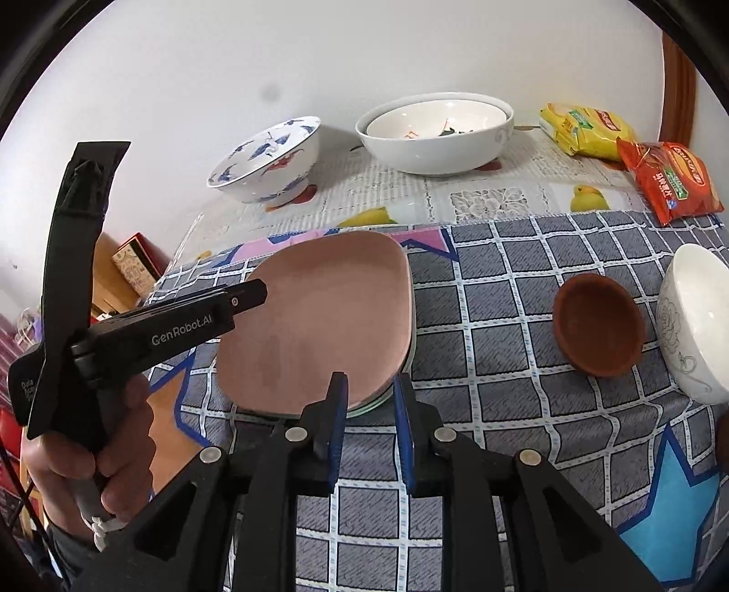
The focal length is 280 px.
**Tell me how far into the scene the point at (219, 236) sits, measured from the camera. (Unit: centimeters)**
36.9 cm

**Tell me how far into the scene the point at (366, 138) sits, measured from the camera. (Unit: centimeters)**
26.2 cm

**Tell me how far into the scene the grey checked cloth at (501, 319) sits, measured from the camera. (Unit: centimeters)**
18.2 cm

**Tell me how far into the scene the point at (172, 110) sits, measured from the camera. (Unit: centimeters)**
31.9 cm

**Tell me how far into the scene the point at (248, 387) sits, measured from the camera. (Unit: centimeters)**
17.2 cm

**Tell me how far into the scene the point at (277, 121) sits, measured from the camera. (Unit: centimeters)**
37.2 cm

